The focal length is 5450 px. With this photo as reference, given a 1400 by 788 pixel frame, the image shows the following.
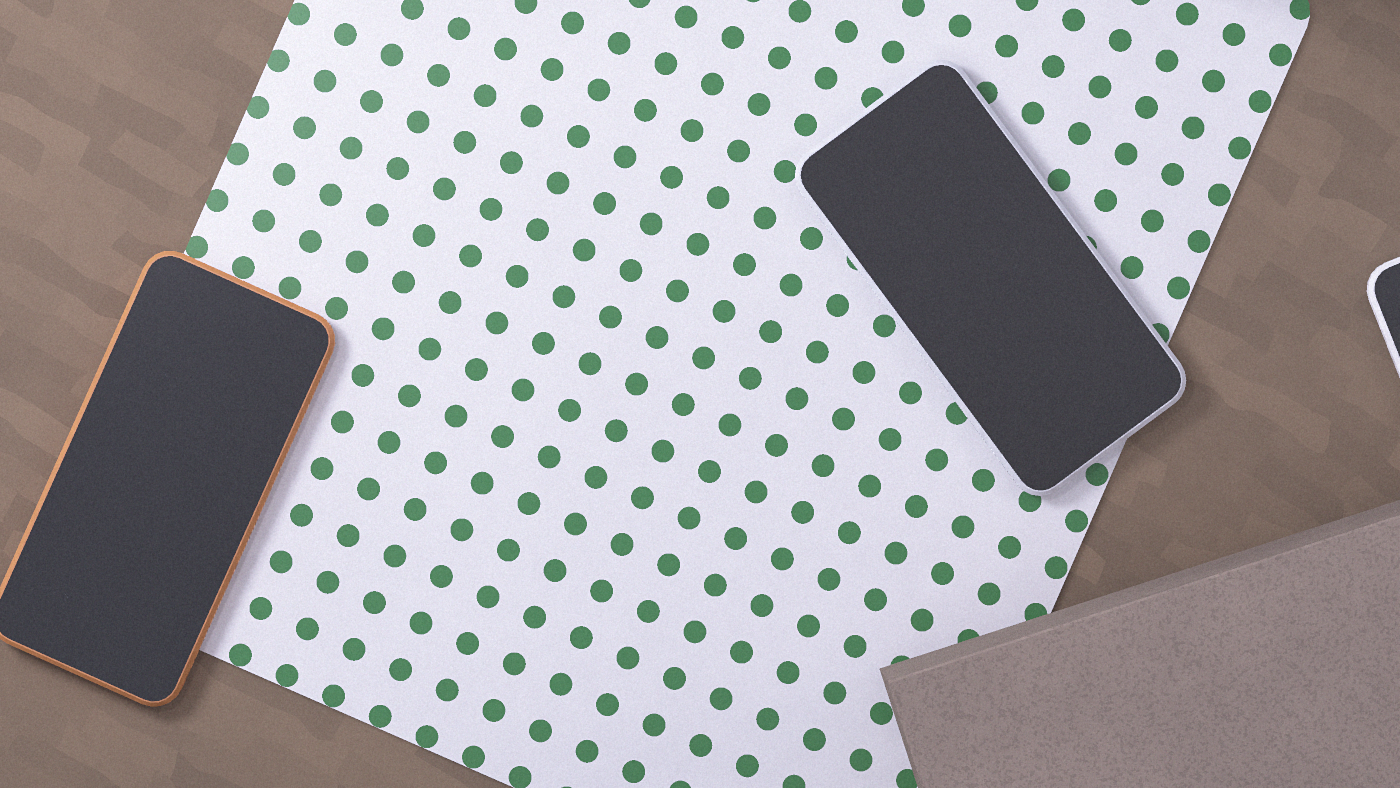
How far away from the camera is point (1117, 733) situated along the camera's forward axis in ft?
6.297

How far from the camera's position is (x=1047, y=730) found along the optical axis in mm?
1919

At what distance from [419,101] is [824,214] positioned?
6.11 inches

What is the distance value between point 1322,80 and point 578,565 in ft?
1.075

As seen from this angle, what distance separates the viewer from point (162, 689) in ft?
6.567

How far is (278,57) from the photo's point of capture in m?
2.010

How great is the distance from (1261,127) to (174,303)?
40.5 centimetres

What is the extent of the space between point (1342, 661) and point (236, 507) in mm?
408

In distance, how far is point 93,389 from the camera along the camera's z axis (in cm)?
200.2

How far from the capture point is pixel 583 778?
2010mm

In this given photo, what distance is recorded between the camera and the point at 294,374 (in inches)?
78.80

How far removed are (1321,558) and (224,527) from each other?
40.2 cm

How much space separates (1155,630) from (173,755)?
0.370 m

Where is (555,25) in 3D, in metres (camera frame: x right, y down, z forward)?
(-0.053, -0.136, 2.010)

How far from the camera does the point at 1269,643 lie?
1919mm

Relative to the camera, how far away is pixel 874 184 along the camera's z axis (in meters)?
2.002

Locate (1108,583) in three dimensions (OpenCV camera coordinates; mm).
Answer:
(151, 70, 2011)

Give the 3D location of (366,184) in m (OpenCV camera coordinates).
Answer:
(-0.123, -0.077, 2.010)
